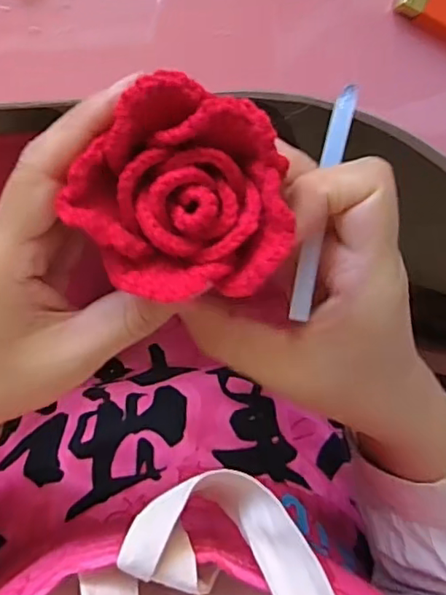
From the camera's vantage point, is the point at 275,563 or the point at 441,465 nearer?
the point at 275,563

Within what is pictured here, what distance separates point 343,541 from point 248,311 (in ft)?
0.757

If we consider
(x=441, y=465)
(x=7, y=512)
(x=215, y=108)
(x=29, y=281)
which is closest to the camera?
(x=215, y=108)

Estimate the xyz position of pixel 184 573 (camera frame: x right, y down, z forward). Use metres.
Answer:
(-0.015, 0.094, 0.217)

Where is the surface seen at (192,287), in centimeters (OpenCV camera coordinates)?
(-1.0, -0.5, 17.5)

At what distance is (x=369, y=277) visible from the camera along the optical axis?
19.6cm

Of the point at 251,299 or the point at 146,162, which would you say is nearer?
the point at 146,162

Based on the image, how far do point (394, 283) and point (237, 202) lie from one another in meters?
0.066

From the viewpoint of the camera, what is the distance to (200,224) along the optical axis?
175 millimetres

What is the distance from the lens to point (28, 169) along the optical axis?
168 millimetres

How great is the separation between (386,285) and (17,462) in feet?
0.960

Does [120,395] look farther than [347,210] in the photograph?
Yes

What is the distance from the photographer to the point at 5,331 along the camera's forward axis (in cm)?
19.3

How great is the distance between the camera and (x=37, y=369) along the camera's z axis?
7.77 inches

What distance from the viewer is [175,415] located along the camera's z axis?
395mm

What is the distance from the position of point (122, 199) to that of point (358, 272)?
0.088m

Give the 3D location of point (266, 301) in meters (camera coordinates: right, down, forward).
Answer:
(0.016, -0.001, 0.214)

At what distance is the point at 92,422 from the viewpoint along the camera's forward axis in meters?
0.390

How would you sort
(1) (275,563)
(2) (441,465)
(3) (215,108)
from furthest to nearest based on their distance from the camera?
(2) (441,465), (1) (275,563), (3) (215,108)

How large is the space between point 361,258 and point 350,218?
0.015 metres

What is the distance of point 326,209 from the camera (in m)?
0.188

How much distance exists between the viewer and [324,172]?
0.187m

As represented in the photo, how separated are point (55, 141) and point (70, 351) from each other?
7.6cm
